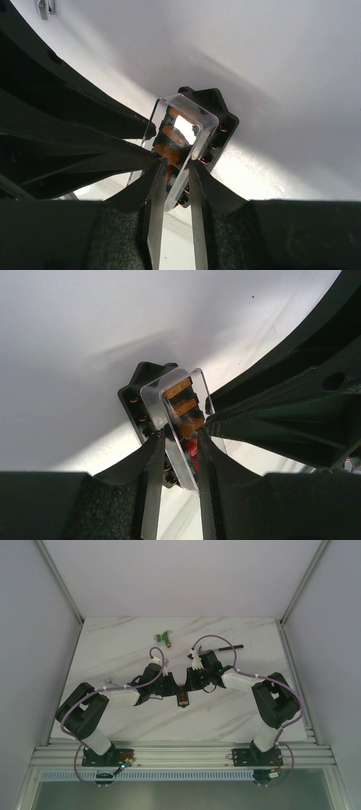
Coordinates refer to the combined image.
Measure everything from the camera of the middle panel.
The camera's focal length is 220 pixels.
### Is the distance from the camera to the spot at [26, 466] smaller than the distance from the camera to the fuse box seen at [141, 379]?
Yes.

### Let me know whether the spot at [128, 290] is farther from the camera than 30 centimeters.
No.

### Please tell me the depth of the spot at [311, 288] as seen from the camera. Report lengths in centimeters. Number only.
30.5

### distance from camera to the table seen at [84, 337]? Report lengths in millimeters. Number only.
139

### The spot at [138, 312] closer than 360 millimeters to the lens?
Yes.

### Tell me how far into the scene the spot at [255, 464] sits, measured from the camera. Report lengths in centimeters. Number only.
28.0

